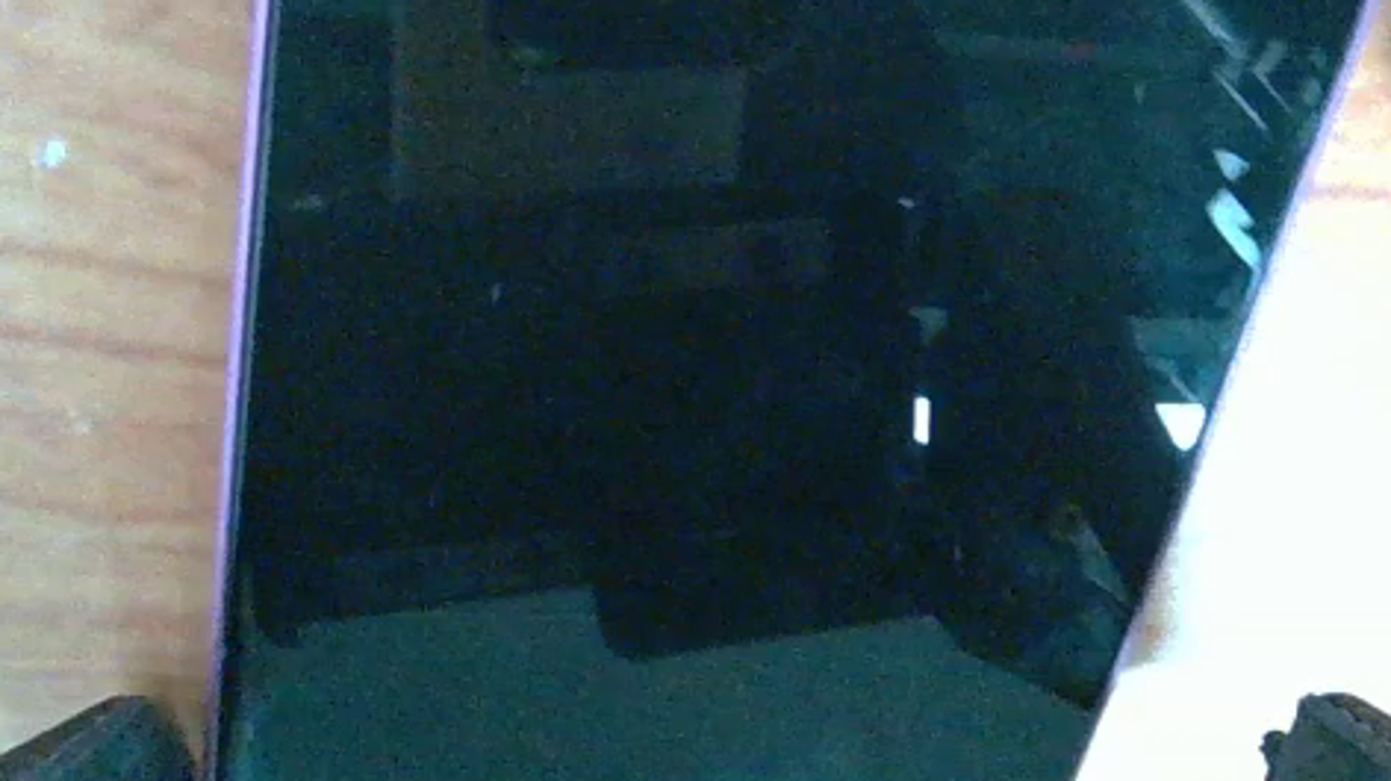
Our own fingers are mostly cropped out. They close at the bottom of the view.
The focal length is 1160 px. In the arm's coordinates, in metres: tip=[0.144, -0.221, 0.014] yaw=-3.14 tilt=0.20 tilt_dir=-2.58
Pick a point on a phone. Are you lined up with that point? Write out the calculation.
Phone: at (808, 48)
Where the gripper would land: (719, 741)
Offset right in the picture ≈ 0.007 m
Offset up in the picture ≈ 0.058 m
Picture right, in the arm's axes = (cos(yaw), sin(yaw)) = (cos(-3.14), sin(-3.14)) = (-1.000, -0.002)
Picture up, in the arm's axes = (-sin(yaw), cos(yaw)) = (0.002, -1.000)
Move = offset right × picture right + offset up × picture up = 0.007 × (-1.000, -0.002) + 0.058 × (0.002, -1.000) = (-0.007, -0.058) m
New position = tip + move = (0.144, -0.221) + (-0.007, -0.058) = (0.137, -0.279) m
Distance to move = √((-0.007)² + (-0.058)²) = 0.058 m
Lined up (within 0.02 m)? 0.058 ≥ 0.02, so no
